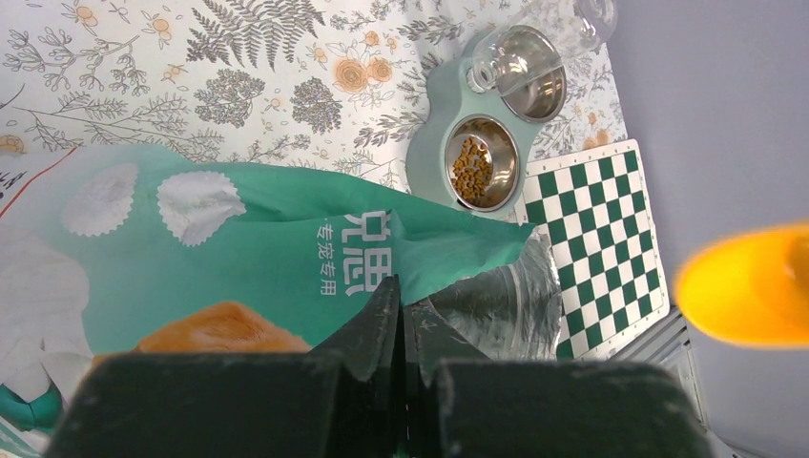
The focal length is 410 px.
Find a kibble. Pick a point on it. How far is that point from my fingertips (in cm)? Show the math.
Where the fingertips would meet: at (400, 285), depth ≈ 14.9 cm
Kibble: at (470, 181), depth ≈ 53.4 cm
Ahead = object depth - fingertip depth = 53.4 - 14.9 = 38.5 cm
Right of the fingertips ≈ 8.6 cm
Down from the fingertips ≈ -8.6 cm
Total distance = √(ahead² + right² + down²) = √(38.5² + 8.6² + (-8.6)²) = 40.4 cm
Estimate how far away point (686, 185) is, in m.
0.724
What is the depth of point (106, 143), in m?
0.363
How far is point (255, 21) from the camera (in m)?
0.430
